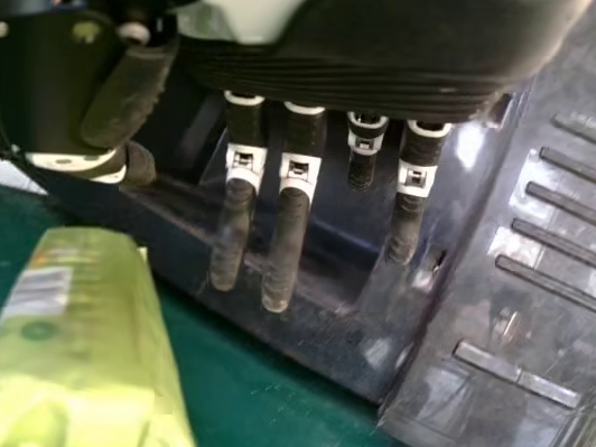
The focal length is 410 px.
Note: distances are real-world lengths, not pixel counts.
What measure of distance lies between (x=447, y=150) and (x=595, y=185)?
0.078 metres

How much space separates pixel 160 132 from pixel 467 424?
1.406 feet

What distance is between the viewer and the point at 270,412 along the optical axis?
0.175m

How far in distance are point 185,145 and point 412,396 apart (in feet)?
1.401

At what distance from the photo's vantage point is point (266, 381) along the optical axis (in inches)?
8.06

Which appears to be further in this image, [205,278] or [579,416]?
[205,278]

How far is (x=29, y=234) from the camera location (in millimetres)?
236

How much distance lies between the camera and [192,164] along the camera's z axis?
53.3 centimetres

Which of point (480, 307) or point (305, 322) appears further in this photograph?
point (305, 322)

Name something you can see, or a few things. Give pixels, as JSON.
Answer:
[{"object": "packet", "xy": [82, 341]}]

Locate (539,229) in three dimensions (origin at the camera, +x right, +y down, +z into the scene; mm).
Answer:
(103, 4, 157)

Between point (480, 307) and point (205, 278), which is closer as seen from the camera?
point (480, 307)

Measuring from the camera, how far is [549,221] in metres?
0.156

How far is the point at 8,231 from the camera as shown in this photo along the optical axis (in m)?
0.223

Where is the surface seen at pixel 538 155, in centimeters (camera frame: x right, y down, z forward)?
(10.6, -2.9, 15.9)

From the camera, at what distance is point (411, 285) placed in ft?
0.661

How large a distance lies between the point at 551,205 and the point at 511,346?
0.209 ft

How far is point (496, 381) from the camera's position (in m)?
0.156
